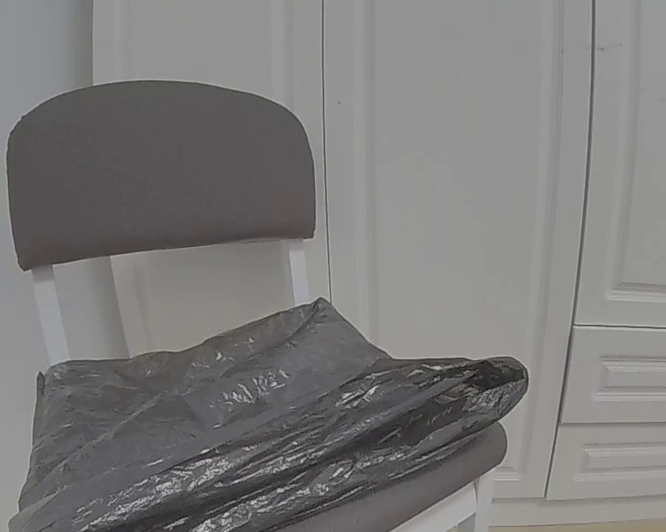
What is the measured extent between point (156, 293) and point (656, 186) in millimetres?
848

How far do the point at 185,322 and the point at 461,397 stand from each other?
23.11 inches

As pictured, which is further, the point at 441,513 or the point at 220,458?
the point at 441,513

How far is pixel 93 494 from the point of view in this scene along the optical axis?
0.225 meters

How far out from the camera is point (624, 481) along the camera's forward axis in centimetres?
68.8

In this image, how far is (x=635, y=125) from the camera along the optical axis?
0.602 meters

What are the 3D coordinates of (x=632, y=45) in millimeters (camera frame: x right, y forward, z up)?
(431, 583, 367)

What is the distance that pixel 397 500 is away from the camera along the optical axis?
29.0cm

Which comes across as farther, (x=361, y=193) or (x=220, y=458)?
(x=361, y=193)

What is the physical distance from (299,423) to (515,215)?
0.521m

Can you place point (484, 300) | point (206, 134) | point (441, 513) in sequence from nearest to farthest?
point (441, 513) < point (206, 134) < point (484, 300)

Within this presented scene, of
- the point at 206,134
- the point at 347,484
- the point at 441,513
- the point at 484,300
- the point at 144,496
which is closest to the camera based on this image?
the point at 144,496

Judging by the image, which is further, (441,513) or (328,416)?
(441,513)

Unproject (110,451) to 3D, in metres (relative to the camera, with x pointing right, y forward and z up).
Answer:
(-0.170, 0.302, -0.127)

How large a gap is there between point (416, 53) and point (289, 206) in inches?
11.51

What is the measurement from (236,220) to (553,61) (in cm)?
50.7

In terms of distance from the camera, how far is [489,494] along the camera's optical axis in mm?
389

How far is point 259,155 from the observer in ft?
2.013

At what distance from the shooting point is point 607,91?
1.980 ft

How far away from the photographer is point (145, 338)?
80.6 centimetres

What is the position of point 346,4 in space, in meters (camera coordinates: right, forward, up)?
(0.008, 0.656, 0.393)

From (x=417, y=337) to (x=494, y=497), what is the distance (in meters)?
0.366

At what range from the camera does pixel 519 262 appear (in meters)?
0.670
